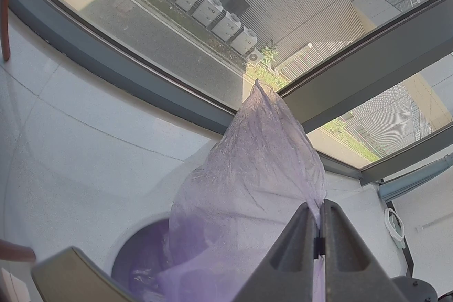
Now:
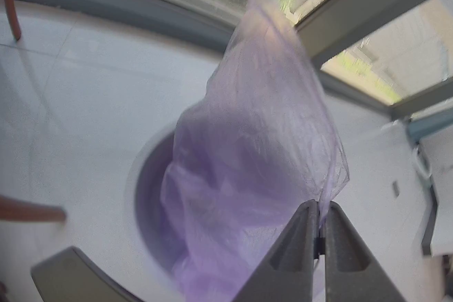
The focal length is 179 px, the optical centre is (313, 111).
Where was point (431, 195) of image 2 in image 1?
[405, 257]
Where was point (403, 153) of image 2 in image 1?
[375, 216]
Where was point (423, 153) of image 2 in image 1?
[395, 215]
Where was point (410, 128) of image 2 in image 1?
[382, 190]
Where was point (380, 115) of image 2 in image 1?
[351, 180]
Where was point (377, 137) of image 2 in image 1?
[347, 202]
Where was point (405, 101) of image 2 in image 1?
[377, 164]
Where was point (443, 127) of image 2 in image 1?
[414, 187]
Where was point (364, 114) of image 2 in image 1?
[334, 180]
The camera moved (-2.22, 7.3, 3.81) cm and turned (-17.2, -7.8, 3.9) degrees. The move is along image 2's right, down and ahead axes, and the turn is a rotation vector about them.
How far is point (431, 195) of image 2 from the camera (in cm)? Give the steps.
In image 1: (405, 257)
Lens distortion: too large to triangulate
Depth ≈ 206.4 cm
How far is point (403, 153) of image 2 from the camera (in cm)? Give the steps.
In image 1: (375, 216)
Lens distortion: too large to triangulate
Depth ≈ 169.8 cm
